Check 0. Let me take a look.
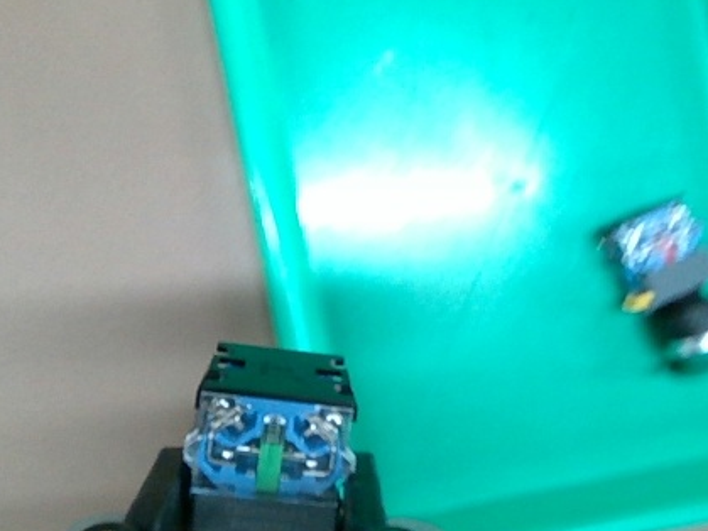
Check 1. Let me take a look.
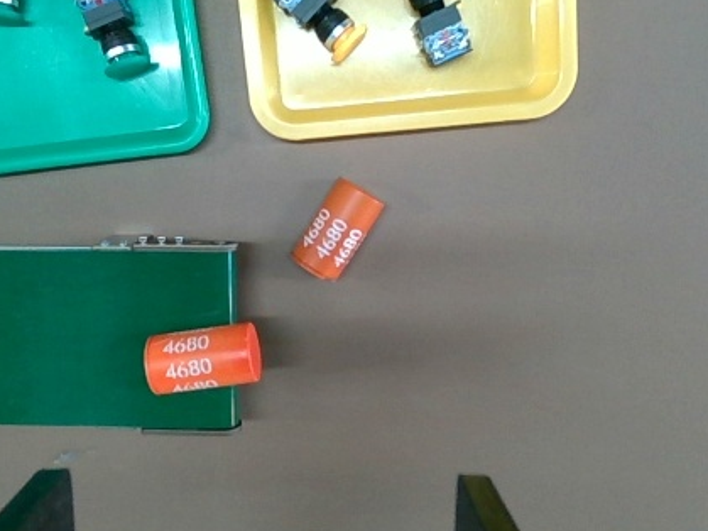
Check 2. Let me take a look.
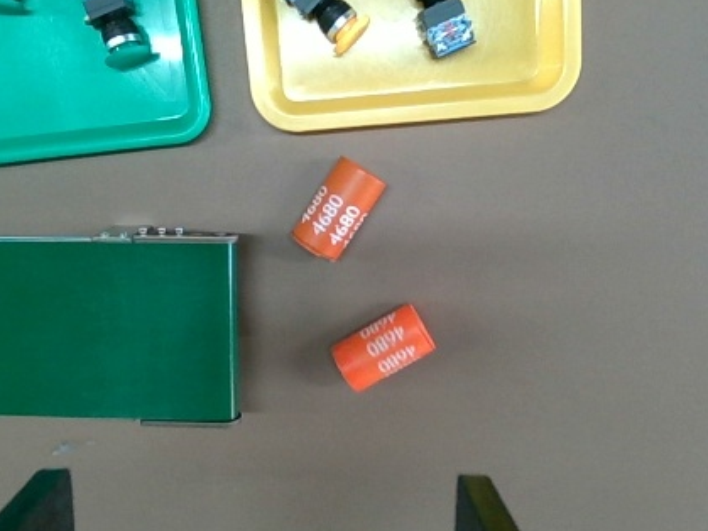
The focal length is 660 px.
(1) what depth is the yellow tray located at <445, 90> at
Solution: About 21.6 inches.
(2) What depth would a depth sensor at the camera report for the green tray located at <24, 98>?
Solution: Maybe 21.3 inches.
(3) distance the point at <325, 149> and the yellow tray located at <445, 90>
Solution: About 4.4 inches, straight-line.
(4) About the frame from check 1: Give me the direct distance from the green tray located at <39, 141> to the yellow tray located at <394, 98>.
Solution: That's roughly 12.2 inches.
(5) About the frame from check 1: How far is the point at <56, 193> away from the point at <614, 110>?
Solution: Around 19.1 inches, point to point.
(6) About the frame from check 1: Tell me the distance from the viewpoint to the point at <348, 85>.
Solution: Roughly 21.7 inches.
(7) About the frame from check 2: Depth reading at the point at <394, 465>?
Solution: The camera is 24.4 inches from the point at <394, 465>.
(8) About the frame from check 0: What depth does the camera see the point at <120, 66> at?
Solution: It's 12.4 inches away.
